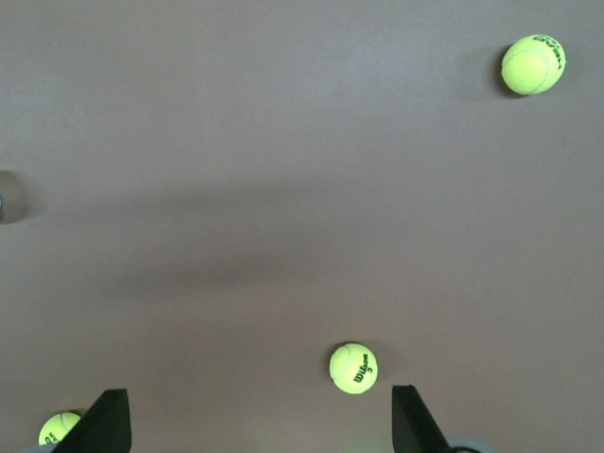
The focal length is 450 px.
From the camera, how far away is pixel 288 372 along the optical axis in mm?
664

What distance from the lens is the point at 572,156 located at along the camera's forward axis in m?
0.578

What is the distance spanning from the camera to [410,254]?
61.5 centimetres

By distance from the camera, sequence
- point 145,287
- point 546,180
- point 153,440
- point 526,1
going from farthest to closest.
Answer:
point 153,440 → point 145,287 → point 546,180 → point 526,1

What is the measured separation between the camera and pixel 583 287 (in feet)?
2.034

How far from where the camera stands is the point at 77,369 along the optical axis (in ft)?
2.206

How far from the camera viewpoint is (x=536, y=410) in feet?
2.194

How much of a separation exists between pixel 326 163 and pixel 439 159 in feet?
0.480

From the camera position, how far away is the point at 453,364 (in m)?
0.654

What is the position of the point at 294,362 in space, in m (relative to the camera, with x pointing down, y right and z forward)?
(0.202, -0.011, 0.660)

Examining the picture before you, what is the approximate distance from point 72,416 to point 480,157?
71.2cm

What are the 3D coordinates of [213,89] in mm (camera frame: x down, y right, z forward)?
(-175, -113, 567)

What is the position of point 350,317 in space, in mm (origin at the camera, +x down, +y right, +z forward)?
(131, 70, 640)

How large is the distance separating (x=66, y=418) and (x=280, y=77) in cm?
60.2

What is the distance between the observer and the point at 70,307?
2.123 ft

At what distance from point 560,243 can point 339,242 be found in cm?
29.8

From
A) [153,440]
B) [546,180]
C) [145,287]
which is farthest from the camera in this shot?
[153,440]

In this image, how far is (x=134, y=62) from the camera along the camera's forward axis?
561 mm

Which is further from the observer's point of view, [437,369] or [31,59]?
[437,369]

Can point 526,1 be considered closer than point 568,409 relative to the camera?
Yes

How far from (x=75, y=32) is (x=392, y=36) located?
0.396 metres

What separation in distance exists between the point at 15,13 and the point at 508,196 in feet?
2.211

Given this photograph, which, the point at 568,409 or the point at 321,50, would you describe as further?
the point at 568,409
